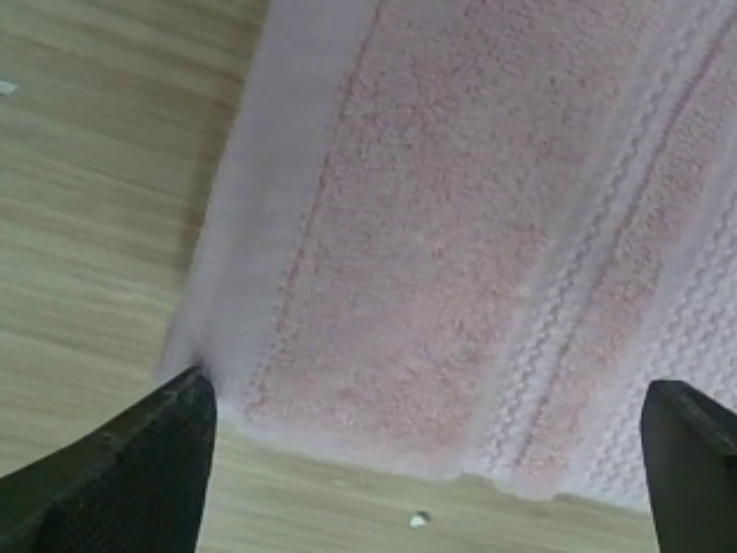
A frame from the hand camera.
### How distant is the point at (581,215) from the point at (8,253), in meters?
Somewhere around 0.110 m.

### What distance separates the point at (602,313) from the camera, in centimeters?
It's 18.5 cm away.

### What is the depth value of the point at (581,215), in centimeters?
Approximately 17.2 cm.

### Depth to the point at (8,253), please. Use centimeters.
About 18.3 cm from the camera.

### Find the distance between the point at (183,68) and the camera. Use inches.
Roughly 6.2 in.

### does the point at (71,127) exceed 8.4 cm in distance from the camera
yes

